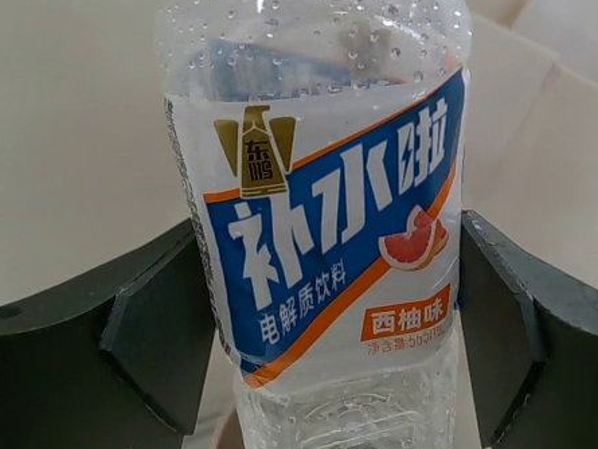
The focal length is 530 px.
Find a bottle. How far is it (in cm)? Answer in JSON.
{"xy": [313, 27], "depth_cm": 9.5}
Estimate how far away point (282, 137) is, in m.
0.090
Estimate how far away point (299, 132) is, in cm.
9.1
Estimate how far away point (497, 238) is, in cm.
11.7
